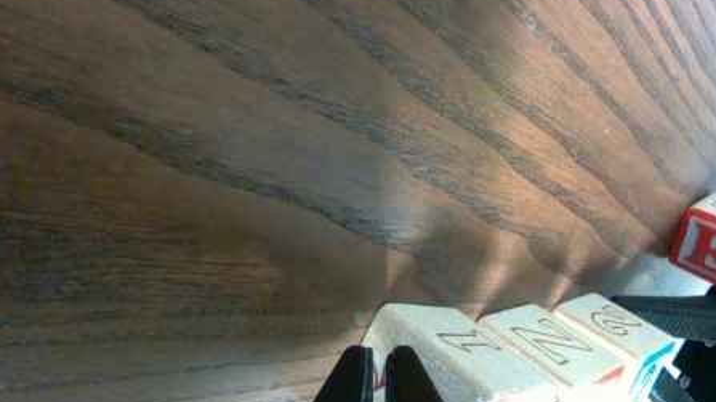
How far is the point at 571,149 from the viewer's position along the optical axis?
13.8 centimetres

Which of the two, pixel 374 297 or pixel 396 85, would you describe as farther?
pixel 374 297

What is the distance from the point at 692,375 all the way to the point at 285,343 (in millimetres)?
190

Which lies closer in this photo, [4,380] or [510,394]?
[4,380]

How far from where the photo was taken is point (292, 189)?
0.085m

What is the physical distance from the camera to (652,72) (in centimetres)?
15.1

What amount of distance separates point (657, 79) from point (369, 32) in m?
0.117

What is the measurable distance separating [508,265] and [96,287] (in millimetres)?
105

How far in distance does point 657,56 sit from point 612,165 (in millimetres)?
34

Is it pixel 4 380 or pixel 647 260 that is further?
pixel 647 260

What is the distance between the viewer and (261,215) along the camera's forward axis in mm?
83

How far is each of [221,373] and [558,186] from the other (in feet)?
0.327

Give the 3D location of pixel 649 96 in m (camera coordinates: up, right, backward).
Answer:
(0.032, 0.090, -0.156)

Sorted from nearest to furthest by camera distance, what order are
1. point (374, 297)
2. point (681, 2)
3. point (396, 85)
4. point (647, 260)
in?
point (396, 85), point (374, 297), point (681, 2), point (647, 260)

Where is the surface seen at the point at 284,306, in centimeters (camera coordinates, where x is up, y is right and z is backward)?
(-1.9, -1.3, -9.5)

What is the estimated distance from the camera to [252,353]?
95 mm

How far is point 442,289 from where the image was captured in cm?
12.6

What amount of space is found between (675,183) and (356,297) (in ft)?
0.536

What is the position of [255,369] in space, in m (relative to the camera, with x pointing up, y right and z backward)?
(-0.031, -0.019, -0.097)

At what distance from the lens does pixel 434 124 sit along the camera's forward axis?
0.100 metres

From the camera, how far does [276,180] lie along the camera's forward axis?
8.2cm

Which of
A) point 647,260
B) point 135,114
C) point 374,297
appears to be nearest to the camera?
point 135,114

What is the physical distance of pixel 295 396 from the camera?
108mm
